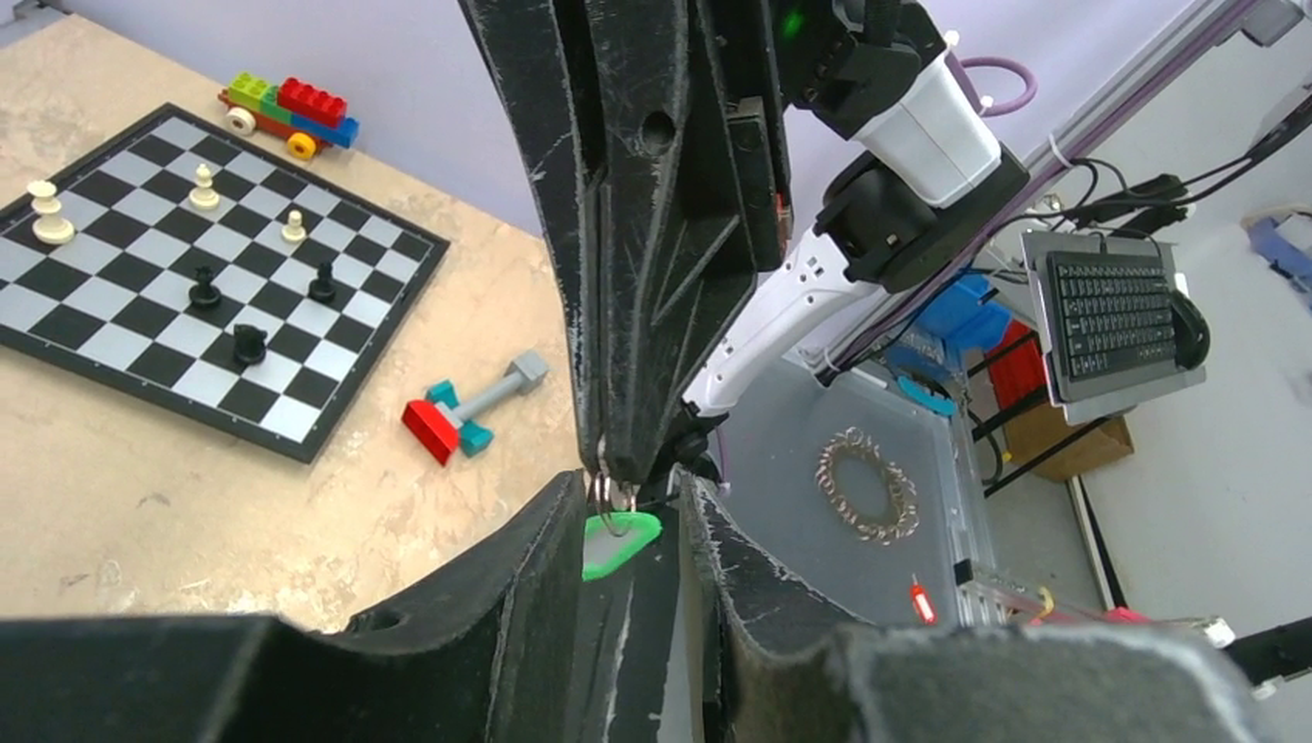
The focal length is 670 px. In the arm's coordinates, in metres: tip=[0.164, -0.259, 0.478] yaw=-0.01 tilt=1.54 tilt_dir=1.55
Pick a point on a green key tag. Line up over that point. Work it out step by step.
Green key tag: at (608, 550)
Going straight down, the gripper lands at: (609, 511)
Offset right in the image ≈ 0.005 m
Offset up in the image ≈ -0.003 m
Image right, in the arm's axes = (cos(yaw), sin(yaw)) = (cos(-0.01), sin(-0.01)) = (1.000, -0.010)
Image up, in the arm's axes = (-sin(yaw), cos(yaw)) = (0.010, 1.000)
Move = offset right × image right + offset up × image up = 0.005 × (1.000, -0.010) + (-0.003) × (0.010, 1.000) = (0.005, -0.003) m
Goal = tip + move = (0.164, -0.259) + (0.005, -0.003) = (0.169, -0.262) m
Distance to move = √(0.005² + (-0.003)²) = 0.006 m
Already lined up (within 0.02 m)? 0.006 < 0.02, so yes
